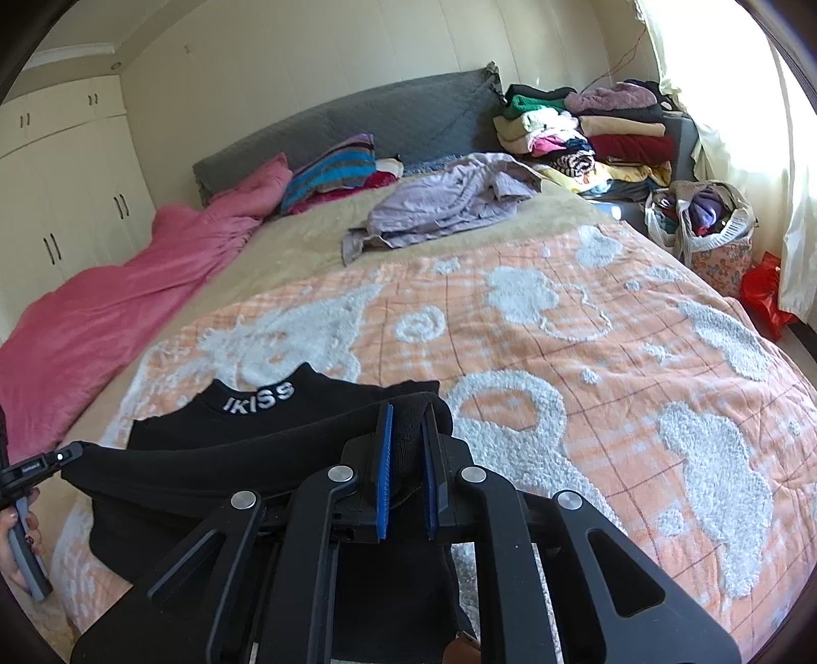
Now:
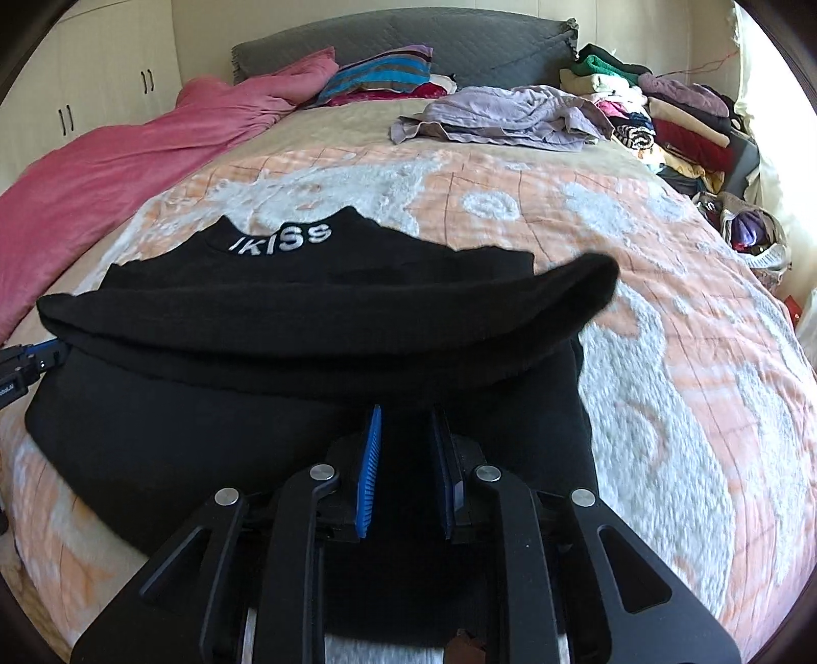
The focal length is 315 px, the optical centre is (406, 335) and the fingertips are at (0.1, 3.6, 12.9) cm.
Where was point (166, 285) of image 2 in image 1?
[181, 445]
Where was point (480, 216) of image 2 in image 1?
[408, 342]
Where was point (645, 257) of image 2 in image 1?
[556, 336]
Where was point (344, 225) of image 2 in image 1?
[302, 382]
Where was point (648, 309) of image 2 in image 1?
[550, 395]
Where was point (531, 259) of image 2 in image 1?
[434, 388]
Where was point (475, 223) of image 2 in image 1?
[403, 352]
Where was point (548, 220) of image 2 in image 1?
[468, 326]
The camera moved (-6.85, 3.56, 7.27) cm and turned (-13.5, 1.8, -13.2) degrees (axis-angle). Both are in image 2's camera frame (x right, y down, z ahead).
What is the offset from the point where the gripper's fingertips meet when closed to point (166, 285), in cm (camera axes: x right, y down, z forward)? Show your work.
Match in image 1: (181, 445)
Lens distortion: too large to triangulate
Estimated depth ≈ 20.4 cm
Right of the camera ≈ -20.1 cm
Down from the camera ≈ -4.2 cm
Offset = (right, down, depth) − fingertips = (-20.1, -4.2, 20.4) − (0.1, 3.6, 12.9) = (-20.2, -7.8, 7.5) cm
Between the fingers? no
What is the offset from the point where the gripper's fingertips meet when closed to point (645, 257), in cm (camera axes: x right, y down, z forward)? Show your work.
Match in image 1: (556, 336)
Lens distortion: too large to triangulate
Estimated depth ≈ 21.8 cm
Right of the camera ≈ 21.8 cm
Down from the camera ≈ -7.1 cm
Offset = (right, down, depth) − fingertips = (21.8, -7.1, 21.8) − (0.1, 3.6, 12.9) = (21.7, -10.7, 8.9) cm
Between the fingers? no
